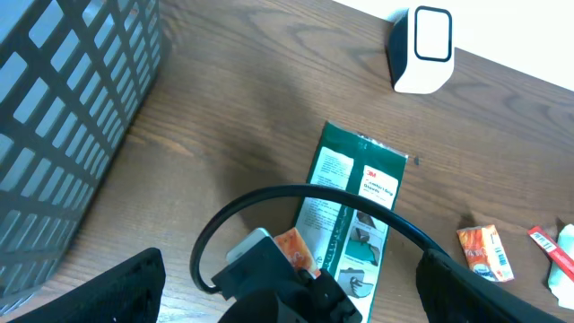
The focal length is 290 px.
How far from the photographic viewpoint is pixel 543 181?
1.744 feet

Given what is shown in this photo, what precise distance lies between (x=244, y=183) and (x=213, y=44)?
22.2cm

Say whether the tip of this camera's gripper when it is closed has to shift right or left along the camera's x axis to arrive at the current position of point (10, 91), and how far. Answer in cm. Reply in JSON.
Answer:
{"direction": "left", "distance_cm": 14.9}

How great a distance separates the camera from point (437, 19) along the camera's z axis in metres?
0.460

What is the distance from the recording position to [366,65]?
1.662 ft

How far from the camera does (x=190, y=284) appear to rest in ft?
1.132

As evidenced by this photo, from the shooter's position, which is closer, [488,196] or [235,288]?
[235,288]

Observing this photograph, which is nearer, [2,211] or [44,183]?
[2,211]

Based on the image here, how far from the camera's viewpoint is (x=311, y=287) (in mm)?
252

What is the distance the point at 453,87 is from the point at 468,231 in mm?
270

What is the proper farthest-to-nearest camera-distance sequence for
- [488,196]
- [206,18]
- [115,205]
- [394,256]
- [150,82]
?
[488,196] > [206,18] > [394,256] > [150,82] > [115,205]

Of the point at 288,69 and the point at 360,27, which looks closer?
the point at 288,69

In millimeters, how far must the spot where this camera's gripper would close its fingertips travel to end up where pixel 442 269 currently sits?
46

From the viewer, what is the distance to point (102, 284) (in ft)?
0.221

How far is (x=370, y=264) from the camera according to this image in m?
0.395

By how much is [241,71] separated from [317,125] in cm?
14.2

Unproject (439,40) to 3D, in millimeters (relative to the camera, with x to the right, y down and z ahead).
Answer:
(240, -194, 462)

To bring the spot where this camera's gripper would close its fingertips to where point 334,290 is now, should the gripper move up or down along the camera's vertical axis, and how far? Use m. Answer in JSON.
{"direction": "down", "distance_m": 0.081}

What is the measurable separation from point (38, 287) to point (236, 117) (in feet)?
0.949

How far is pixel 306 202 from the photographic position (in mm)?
400

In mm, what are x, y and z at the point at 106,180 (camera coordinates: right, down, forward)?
(-226, 23, 355)

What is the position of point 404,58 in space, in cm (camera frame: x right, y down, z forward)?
(18.3, -16.6, 46.3)

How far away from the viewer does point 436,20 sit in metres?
0.459

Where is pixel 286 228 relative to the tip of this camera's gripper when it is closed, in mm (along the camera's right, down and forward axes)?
(-3, 55, 296)

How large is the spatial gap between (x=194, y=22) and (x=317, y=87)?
217 millimetres

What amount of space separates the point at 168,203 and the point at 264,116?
17.9cm

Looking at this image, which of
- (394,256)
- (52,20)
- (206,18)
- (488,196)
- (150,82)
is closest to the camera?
(52,20)
